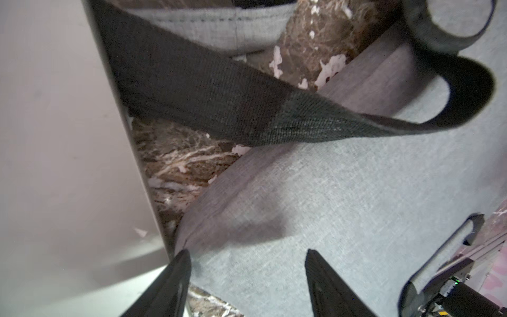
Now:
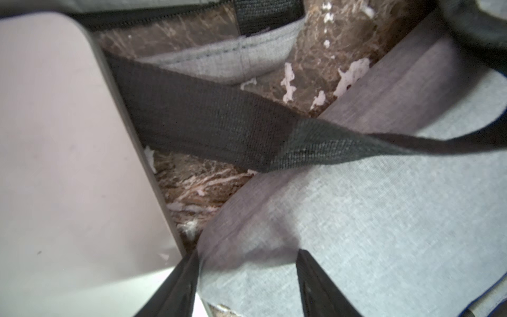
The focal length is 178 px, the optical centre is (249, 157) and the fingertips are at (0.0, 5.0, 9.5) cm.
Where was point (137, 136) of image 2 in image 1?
[120, 96]
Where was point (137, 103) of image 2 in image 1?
[123, 57]
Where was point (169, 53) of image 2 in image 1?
[162, 10]
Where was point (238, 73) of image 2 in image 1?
[232, 45]
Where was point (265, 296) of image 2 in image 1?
[246, 275]
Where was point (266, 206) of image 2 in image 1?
[251, 185]
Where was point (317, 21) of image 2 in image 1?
[305, 11]
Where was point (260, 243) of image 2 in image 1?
[245, 222]
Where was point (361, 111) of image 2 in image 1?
[338, 101]
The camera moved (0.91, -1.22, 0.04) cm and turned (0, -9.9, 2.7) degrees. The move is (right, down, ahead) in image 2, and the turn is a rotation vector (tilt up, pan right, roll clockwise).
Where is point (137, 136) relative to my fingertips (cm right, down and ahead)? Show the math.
In image 1: (120, 96)
Lens distortion: small, but non-square pixels can throw off triangulation
Depth ≈ 8.1 cm
Right of the camera = (x − centre x) × depth ÷ focal length = (137 − 249) × 8.1 ÷ 178 = -5.1 cm
Down from the camera = (y − centre y) × depth ÷ focal length = (136 − 157) × 8.1 ÷ 178 = -1.0 cm
Offset = (right, down, depth) − fingertips = (-5.1, -1.0, 8.1) − (0.0, 5.0, 9.5) = (-5.1, -6.0, -1.4) cm
If I closed now, would that point be between the fingertips? no
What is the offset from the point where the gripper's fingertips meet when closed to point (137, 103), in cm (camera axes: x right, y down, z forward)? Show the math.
In image 1: (123, 57)
Lens distortion: small
With the camera's turn undone = (123, 57) rotated by (0, 9.9, -2.7) degrees = (161, 72)
Shift in y = 72 − 103 = -31 px
Pixels from centre = 72 − 157 = -85 px
Depth = (focal length × move down − pixels from centre × move ahead) ÷ shift = (178 × (-1.22) − (-85) × 0.04) ÷ (-31) = (-217.16 − (-3.4)) ÷ (-31) = -213.76 ÷ (-31) = 6.9 cm
Right of the camera = (x − centre x) × depth ÷ focal length = (137 − 249) × 6.9 ÷ 178 = -4.3 cm
Down from the camera = (y − centre y) × depth ÷ focal length = (103 − 157) × 6.9 ÷ 178 = -2.1 cm
Offset = (right, down, depth) − fingertips = (-4.3, -2.1, 6.9) − (0.0, 5.0, 9.5) = (-4.3, -7.1, -2.6) cm
If I closed now, would that point be between the fingertips? no
